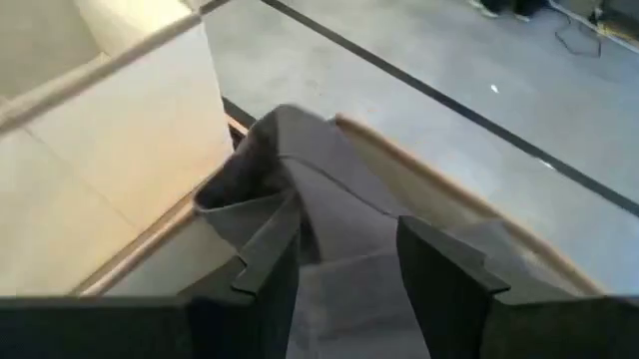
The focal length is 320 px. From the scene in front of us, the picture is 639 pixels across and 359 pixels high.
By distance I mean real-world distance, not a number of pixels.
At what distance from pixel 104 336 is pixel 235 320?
0.02 meters

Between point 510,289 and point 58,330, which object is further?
point 510,289

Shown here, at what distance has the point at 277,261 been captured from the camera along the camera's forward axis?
73 mm

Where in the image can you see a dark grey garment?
(329, 171)

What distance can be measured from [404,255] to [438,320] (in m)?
0.02

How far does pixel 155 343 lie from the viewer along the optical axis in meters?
0.04

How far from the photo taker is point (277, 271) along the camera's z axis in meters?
0.07

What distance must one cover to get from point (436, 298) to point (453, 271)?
0.039 ft

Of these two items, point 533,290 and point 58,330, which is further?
point 533,290

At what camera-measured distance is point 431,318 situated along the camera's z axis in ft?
0.27

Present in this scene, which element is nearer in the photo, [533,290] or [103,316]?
[103,316]

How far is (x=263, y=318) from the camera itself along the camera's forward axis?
0.07 m

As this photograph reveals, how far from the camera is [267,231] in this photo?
90 millimetres

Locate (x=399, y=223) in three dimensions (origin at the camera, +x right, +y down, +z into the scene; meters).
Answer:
(0.026, 0.014, 0.102)

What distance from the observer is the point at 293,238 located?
0.294 feet

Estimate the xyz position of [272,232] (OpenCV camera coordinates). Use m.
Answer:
(-0.013, 0.014, 0.089)

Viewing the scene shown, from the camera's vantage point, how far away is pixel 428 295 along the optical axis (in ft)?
0.27
